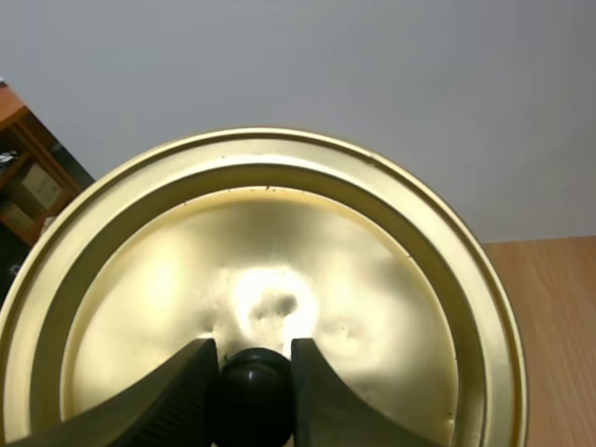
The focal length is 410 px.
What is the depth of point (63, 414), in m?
0.140
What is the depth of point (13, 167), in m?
2.053
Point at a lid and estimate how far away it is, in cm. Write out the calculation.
Position in the image: (252, 237)
Endpoints: (18, 276), (516, 328)
Apparent span = √((516 − 18)² + (328 − 276)²) = 501 px
Real span ≈ 17.1 cm
Depth = focal length × real span ÷ apparent span = 410 × 17.1 ÷ 501 = 14.0 cm
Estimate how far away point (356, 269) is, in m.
0.151
